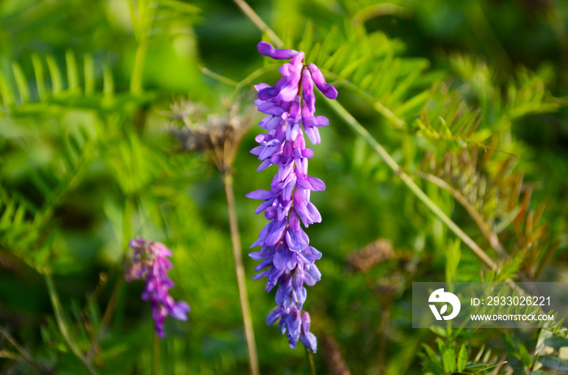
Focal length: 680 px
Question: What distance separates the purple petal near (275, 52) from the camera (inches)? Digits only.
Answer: 6.6

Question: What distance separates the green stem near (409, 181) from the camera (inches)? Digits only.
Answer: 8.8

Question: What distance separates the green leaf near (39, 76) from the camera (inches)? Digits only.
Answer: 9.7

